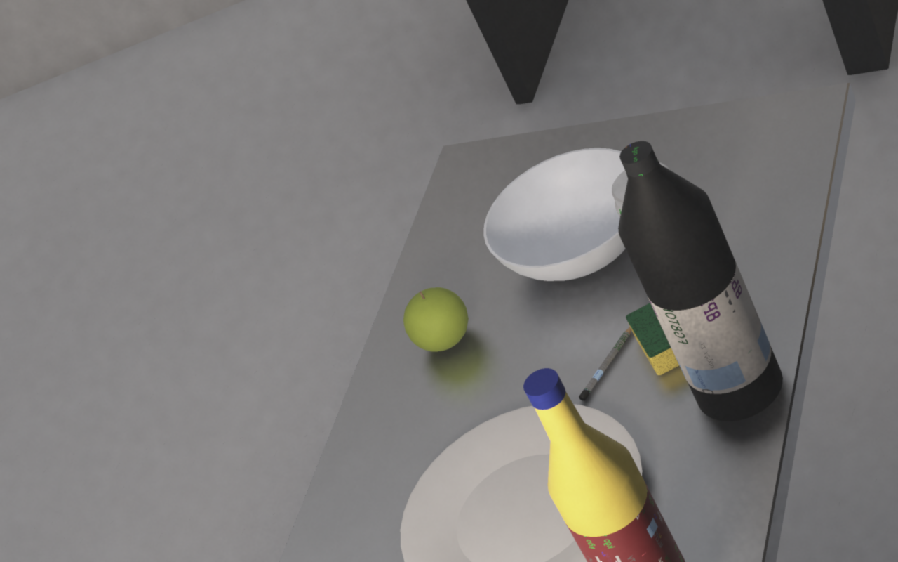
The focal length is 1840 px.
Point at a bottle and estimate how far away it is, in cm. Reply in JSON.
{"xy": [597, 483], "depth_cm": 151.2}
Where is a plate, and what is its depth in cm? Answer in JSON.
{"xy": [496, 495], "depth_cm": 183.7}
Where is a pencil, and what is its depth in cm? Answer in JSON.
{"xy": [605, 364], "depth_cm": 190.8}
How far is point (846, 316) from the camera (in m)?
2.70
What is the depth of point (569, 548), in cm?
174.5
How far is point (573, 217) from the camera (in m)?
2.11
